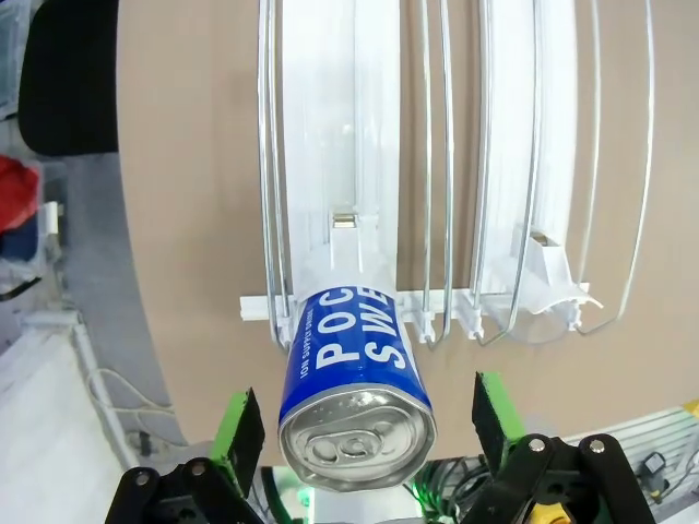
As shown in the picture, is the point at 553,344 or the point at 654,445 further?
the point at 654,445

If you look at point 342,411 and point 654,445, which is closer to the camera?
point 342,411

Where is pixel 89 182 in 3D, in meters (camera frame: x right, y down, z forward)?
(-0.868, -0.283, 1.088)

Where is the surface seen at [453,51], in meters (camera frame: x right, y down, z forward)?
(0.058, -0.124, 0.199)

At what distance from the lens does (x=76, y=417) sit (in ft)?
3.984

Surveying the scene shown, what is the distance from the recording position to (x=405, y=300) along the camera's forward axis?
0.251m

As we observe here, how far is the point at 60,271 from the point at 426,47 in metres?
1.506

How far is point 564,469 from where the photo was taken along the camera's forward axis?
0.090 m

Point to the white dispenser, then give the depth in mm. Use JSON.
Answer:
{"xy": [329, 164], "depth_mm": 215}

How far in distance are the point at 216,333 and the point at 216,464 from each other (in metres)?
0.173

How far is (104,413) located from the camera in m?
1.382

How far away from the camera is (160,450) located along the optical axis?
4.882 feet

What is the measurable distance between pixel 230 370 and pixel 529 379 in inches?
9.25

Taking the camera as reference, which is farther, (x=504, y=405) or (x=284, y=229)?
(x=284, y=229)

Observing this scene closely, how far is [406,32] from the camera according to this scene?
7.63 inches

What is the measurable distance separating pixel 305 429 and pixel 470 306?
0.528ft

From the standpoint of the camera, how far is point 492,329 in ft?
0.896

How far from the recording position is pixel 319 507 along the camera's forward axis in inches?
17.53

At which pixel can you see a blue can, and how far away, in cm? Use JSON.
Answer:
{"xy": [350, 382], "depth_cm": 11.4}
